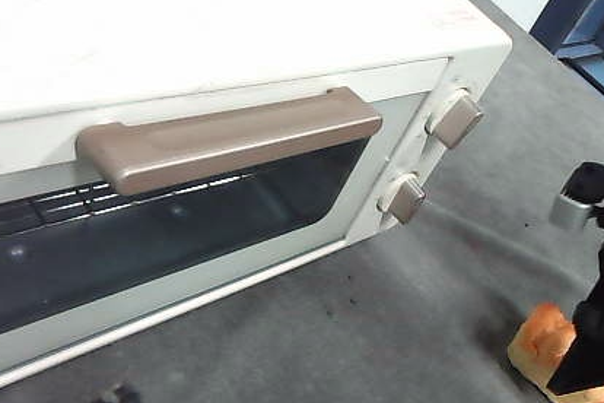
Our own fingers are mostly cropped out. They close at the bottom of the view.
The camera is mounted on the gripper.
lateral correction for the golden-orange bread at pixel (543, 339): right
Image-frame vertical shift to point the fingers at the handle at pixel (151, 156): up
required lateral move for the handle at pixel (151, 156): left
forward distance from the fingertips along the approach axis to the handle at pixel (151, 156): 122 mm
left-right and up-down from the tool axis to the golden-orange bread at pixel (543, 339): right 118 mm / down 172 mm
